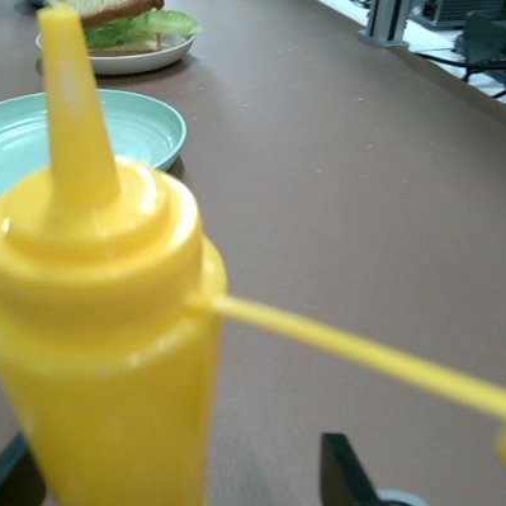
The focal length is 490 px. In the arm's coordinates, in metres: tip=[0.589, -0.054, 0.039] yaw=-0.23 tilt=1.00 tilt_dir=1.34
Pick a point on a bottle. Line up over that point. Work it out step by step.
Bottle: pixel (97, 340)
Where the gripper would land: (192, 502)
Offset right in the image ~ -0.008 m
Offset up in the image ~ -0.037 m (measured parallel to the ground, though from here the point appears above the landing spot)
Image right, in the arm's axes = (cos(yaw), sin(yaw)) = (cos(-0.23), sin(-0.23)) = (0.974, -0.228)
Image up, in the arm's axes = (-sin(yaw), cos(yaw)) = (0.228, 0.974)
Move = offset right * image right + offset up * image up = -0.008 * (0.974, -0.228) + (-0.037) * (0.228, 0.974) = (-0.016, -0.034) m
Target = tip + move = (0.589, -0.054) + (-0.016, -0.034) = (0.573, -0.088) m
Length of the move = sqrt((-0.016)**2 + (-0.034)**2) = 0.038 m
Lined up to begin with (within 0.02 m)? 0.038 >= 0.02, so no
